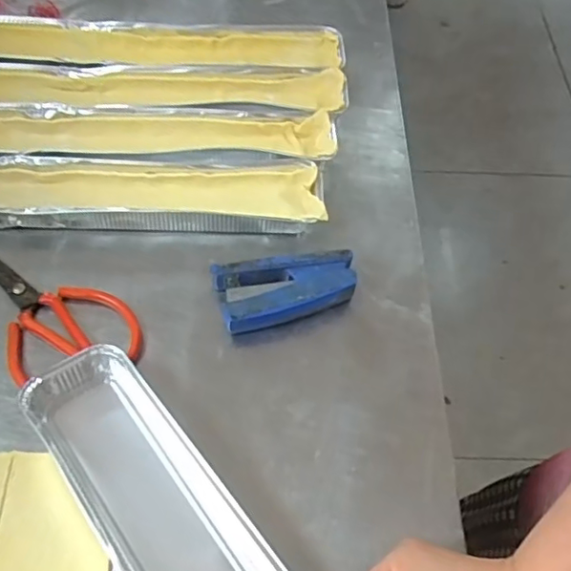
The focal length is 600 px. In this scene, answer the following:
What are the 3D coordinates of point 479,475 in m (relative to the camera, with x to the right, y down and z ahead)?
(0.398, 0.388, 1.232)

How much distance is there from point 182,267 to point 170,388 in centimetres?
11.6

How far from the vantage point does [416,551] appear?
0.347m

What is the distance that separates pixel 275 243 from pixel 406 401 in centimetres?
19.0

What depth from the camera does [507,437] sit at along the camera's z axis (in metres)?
1.288

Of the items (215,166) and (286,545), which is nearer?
(286,545)

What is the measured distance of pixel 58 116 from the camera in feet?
1.937

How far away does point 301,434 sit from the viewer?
45.2 centimetres

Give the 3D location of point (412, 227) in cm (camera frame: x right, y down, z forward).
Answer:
(12.1, -5.5, 57.2)

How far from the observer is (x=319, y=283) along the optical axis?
0.500m

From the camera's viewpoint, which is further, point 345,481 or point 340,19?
point 340,19

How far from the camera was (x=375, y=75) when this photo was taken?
67.7 cm

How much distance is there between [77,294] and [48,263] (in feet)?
0.171

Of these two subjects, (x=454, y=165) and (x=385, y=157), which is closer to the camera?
(x=385, y=157)

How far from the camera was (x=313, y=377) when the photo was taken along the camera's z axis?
1.580 ft

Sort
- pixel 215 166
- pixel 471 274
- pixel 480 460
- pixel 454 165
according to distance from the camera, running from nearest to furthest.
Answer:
pixel 215 166
pixel 480 460
pixel 471 274
pixel 454 165

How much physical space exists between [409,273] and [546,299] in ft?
3.521

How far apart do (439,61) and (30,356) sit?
1.724 meters

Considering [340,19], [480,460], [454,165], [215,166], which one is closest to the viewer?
[215,166]

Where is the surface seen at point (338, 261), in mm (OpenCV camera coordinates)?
(45, -21, 507)

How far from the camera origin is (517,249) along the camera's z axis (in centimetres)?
155.3

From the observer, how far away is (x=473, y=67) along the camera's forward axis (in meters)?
1.876

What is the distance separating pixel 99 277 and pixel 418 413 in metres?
0.291
